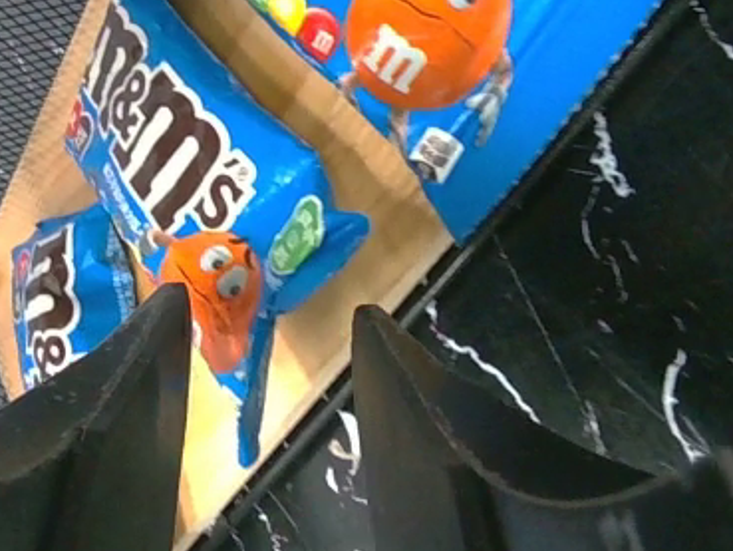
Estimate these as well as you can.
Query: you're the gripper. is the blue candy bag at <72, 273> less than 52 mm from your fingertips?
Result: no
